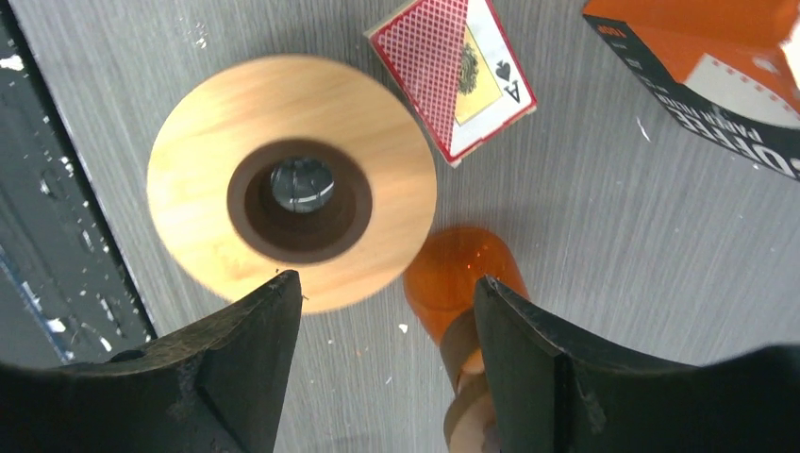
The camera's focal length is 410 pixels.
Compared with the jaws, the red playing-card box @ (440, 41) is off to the right.
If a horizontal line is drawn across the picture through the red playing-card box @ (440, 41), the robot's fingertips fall below it.
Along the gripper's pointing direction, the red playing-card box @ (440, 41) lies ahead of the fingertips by 14 cm.
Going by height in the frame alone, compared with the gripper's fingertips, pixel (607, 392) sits lower.
